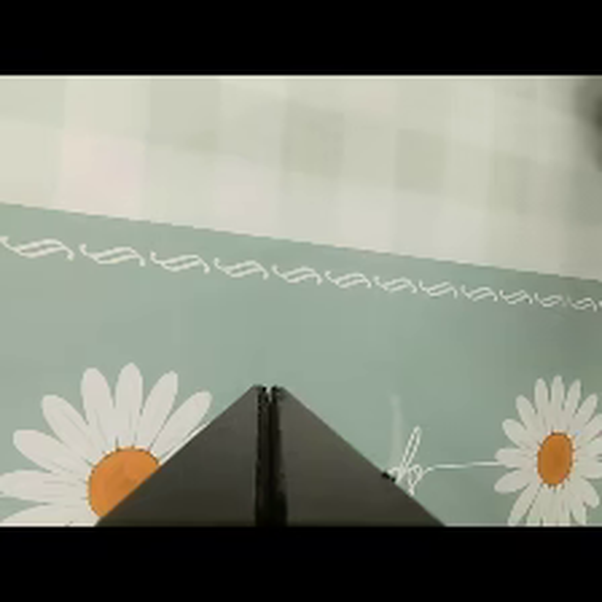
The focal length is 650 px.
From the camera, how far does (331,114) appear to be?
1.244 feet

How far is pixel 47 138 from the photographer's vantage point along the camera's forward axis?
0.304 m

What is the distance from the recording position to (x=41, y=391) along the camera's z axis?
0.993 feet

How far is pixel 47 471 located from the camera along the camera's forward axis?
0.303 metres

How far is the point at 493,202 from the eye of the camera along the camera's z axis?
44.1 centimetres

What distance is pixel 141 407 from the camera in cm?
32.5

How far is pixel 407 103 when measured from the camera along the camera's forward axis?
40.6 centimetres

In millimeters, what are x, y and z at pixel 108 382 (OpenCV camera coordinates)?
(-84, 35, 318)

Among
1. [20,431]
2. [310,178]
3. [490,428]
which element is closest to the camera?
[20,431]

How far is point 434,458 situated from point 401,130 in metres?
0.210

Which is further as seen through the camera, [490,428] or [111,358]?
[490,428]

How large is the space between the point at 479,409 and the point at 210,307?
20.7 centimetres

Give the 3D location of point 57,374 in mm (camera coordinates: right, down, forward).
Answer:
(-105, 30, 306)

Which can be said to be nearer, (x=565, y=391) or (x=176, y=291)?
(x=176, y=291)

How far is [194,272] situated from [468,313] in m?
0.196

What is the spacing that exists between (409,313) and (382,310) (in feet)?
0.070

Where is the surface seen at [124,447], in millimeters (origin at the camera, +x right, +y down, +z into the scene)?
(-77, 68, 321)

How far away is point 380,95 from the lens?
0.395 metres

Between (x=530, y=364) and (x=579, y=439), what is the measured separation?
0.256ft

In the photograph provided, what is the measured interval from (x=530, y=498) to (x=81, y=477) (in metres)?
0.316

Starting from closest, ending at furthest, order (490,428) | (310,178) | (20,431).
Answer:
(20,431)
(310,178)
(490,428)

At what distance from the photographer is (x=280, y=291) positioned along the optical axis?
0.364 m

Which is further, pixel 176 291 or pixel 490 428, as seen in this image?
pixel 490 428
